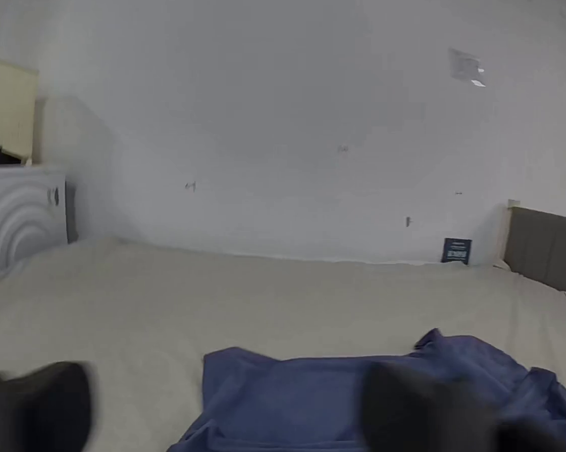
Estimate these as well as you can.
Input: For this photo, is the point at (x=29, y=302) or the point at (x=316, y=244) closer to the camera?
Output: the point at (x=29, y=302)
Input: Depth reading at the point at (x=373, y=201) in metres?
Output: approx. 1.24 meters
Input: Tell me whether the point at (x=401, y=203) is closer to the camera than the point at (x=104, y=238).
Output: no
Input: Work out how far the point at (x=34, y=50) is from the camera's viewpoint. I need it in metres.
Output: approx. 1.03 meters
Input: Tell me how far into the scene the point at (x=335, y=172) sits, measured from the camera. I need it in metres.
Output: approx. 1.22 meters
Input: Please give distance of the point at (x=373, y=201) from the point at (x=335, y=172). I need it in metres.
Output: approx. 0.21 meters
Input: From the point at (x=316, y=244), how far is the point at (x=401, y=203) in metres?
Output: approx. 0.43 meters
